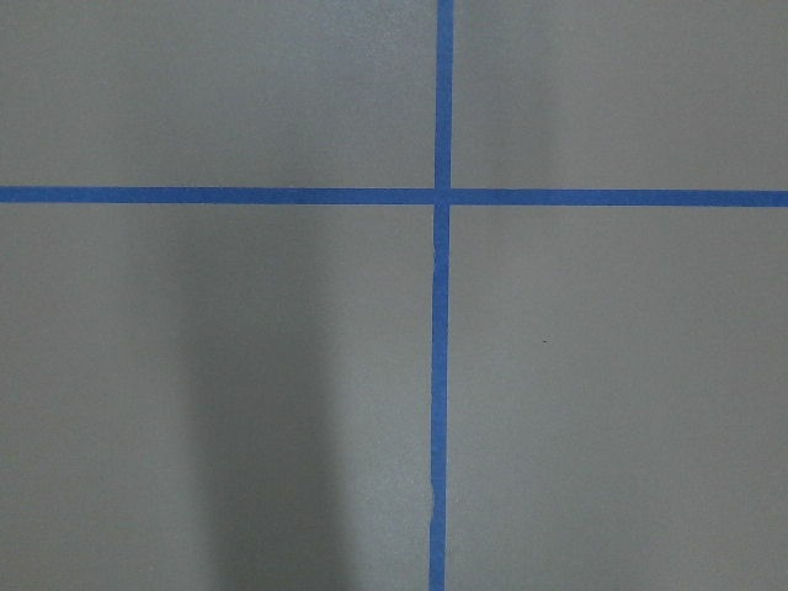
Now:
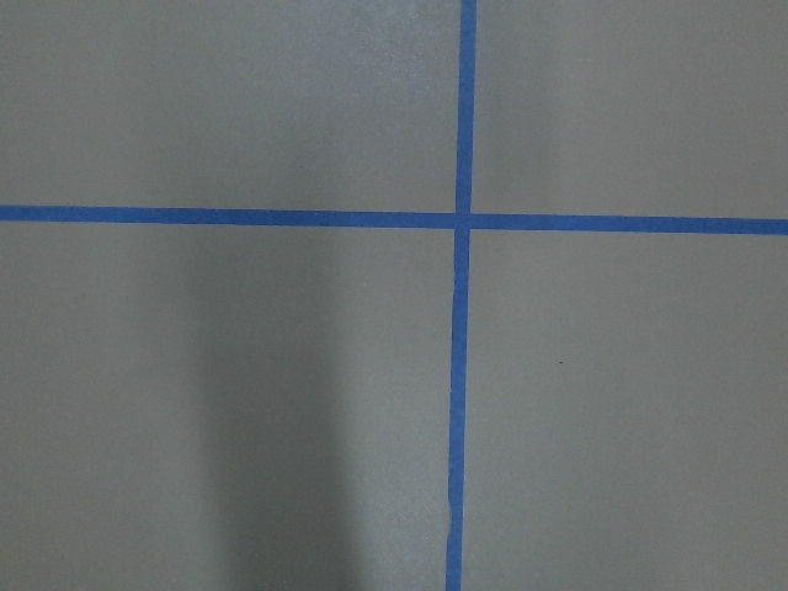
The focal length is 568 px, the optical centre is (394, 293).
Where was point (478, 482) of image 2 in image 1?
[461, 464]
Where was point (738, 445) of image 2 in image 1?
[729, 425]
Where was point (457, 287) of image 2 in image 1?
[437, 265]
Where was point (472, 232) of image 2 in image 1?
[452, 207]
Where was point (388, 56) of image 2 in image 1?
[363, 25]
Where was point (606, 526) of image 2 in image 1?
[593, 509]
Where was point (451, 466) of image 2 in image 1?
[433, 448]
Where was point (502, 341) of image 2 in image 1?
[485, 320]
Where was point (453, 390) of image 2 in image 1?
[435, 371]
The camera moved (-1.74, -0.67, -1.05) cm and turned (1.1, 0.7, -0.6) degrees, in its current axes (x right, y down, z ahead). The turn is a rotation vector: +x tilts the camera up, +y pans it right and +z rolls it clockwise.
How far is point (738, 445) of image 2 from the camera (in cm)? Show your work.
Same point in image 1: (729, 425)
Lens distortion: small
With the camera's turn undone = (729, 425) rotated by (-1.1, -0.7, 0.6) degrees = (720, 439)
Shift in x = 720 - 738 = -18 px
Pixels from centre = 720 - 394 = 326 px
Depth = (focal length * move right - pixels from centre * move ahead) / shift = (568 * (-1.74) - 326 * (-1.05)) / (-18) = (-988.32 - (-342.3)) / (-18) = -646.02 / (-18) = 35.9 cm
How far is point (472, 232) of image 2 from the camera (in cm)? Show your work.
Same point in image 1: (452, 207)
Lens distortion: small
With the camera's turn undone = (452, 207) rotated by (-1.1, -0.7, 0.6) degrees = (446, 219)
Shift in x = 446 - 472 = -26 px
Pixels from centre = 446 - 394 = 52 px
Depth = (focal length * move right - pixels from centre * move ahead) / shift = (568 * (-1.74) - 52 * (-1.05)) / (-26) = (-988.32 - (-54.6)) / (-26) = -933.72 / (-26) = 35.9 cm
